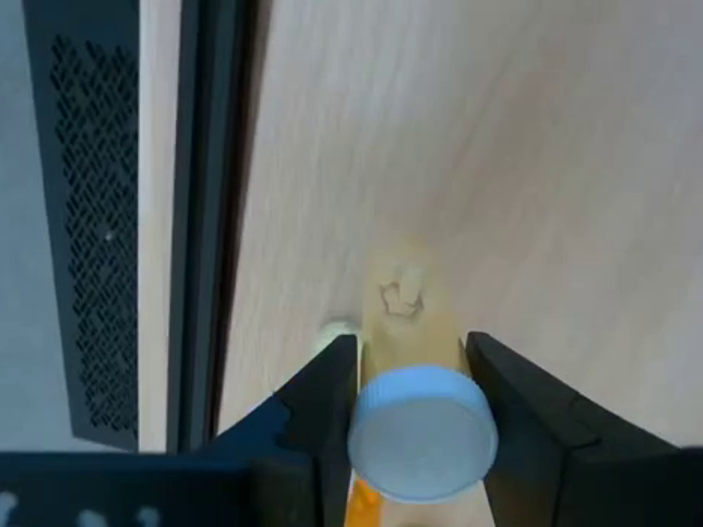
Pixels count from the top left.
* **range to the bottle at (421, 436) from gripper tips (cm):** 3.3
